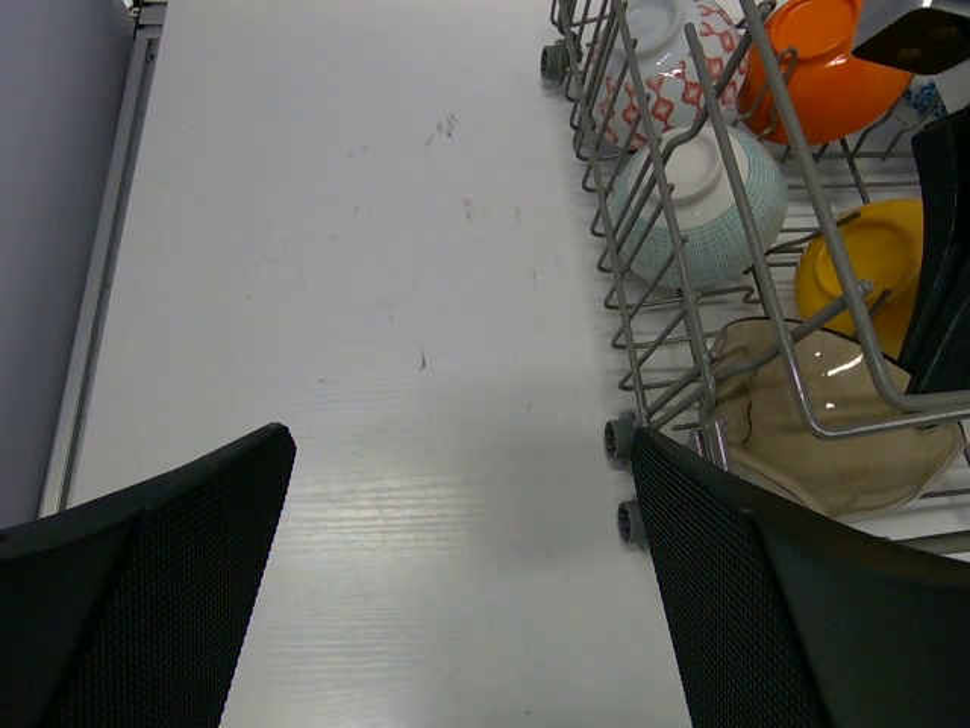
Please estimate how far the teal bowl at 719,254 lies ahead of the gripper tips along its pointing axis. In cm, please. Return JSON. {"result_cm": 20.1}
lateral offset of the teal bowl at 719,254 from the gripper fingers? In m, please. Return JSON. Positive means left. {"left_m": -0.146}
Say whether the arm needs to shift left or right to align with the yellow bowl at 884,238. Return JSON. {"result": "right"}
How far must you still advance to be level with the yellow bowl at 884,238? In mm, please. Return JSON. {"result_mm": 195}
